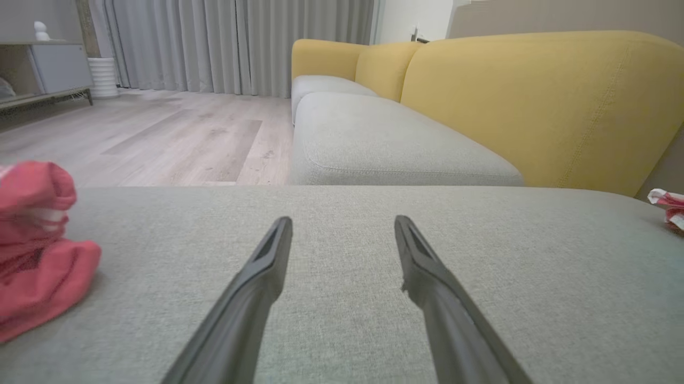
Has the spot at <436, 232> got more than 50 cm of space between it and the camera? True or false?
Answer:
False
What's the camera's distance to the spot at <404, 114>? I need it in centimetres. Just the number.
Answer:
99.5
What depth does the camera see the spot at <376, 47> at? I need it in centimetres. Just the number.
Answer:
205.5
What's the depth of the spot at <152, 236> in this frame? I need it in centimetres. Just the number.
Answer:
22.8
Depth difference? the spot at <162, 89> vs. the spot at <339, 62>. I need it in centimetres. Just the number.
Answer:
56.1
